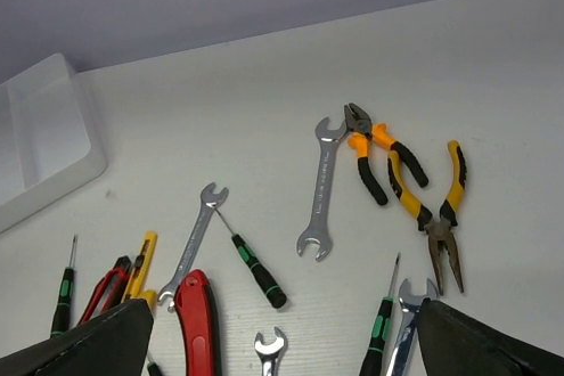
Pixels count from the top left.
1. Depth reading at the wrench @ (391, 374) (cm)? Tell me briefly.
It's roughly 36.8 centimetres from the lens.
2. Which way, and how far, should the hand shift sideways to be centered on the wrench @ (391, 374) (cm)? Tell me briefly.
About 9.0 centimetres to the right, I think.
